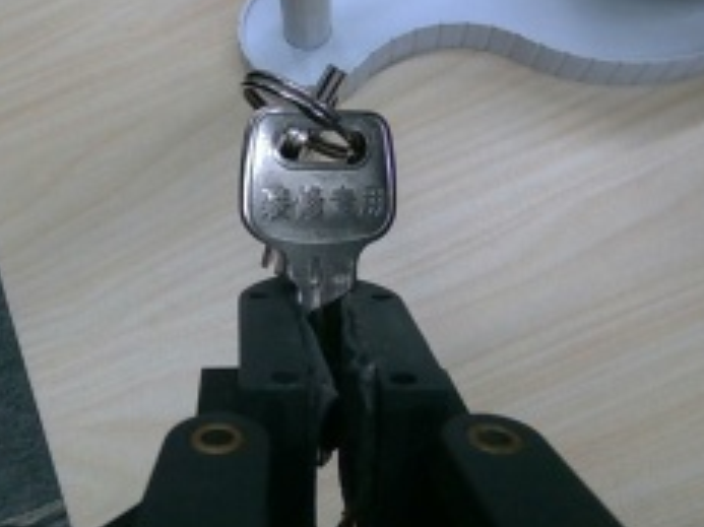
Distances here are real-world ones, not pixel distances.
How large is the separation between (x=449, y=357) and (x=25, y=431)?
78.0 cm

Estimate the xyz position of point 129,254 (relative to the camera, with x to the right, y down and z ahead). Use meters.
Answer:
(-0.092, -0.004, 0.264)

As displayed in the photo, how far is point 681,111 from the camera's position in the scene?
0.29 m

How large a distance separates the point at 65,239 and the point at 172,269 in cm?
4.8

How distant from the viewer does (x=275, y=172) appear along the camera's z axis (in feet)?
0.38

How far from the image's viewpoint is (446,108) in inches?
11.31

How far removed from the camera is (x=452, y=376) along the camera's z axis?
0.835ft

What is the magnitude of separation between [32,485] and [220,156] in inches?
29.15

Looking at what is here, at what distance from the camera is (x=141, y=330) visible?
10.02 inches

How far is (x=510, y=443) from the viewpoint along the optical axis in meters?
0.07

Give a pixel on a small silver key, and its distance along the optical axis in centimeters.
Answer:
(315, 196), 11.7 centimeters

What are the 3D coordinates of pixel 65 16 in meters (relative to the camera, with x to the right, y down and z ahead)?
(-0.133, -0.115, 0.296)

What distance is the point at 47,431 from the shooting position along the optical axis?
9.53 inches

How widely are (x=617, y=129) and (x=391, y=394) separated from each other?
241 millimetres

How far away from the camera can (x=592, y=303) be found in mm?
265

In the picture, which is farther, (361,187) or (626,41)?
(626,41)

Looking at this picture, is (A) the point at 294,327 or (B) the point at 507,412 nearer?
(A) the point at 294,327
